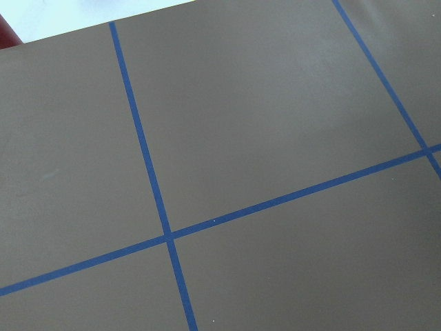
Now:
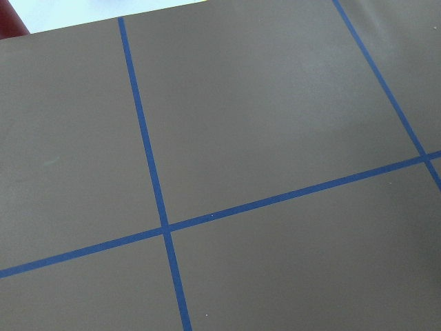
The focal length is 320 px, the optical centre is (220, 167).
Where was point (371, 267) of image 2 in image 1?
[376, 265]
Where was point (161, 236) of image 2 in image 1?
[164, 244]
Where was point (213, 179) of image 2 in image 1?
[213, 184]
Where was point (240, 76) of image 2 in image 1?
[236, 77]
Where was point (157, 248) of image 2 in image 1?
[161, 256]
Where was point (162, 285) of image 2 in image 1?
[168, 294]
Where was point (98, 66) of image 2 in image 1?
[92, 74]
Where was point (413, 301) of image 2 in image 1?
[419, 297]
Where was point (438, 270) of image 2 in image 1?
out of view
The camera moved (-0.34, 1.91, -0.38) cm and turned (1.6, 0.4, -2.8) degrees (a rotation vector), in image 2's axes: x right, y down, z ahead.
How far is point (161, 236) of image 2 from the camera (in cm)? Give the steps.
Match in image 1: (164, 244)
Lens distortion: small
With the camera's turn undone = (164, 244) rotated by (-1.6, -0.4, 2.8) degrees = (157, 251)
Shift in y = 251 - 236 = 15 px
Pixels from centre = 251 - 167 = 84 px
Depth = (focal length * move down - pixels from centre * move ahead) / shift = (320 * 1.91 - 84 * (-0.38)) / 15 = (611.2 - (-31.92)) / 15 = 643.12 / 15 = 42.9 cm
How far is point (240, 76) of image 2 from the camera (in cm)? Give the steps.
Match in image 1: (236, 77)
Lens distortion: small
With the camera's turn undone = (236, 77) rotated by (-1.6, -0.4, 2.8) degrees = (238, 87)
Shift in y = 87 - 76 = 11 px
Pixels from centre = 87 - 167 = -80 px
Depth = (focal length * move down - pixels from centre * move ahead) / shift = (320 * 1.91 - (-80) * (-0.38)) / 11 = (611.2 - 30.4) / 11 = 580.8 / 11 = 52.8 cm
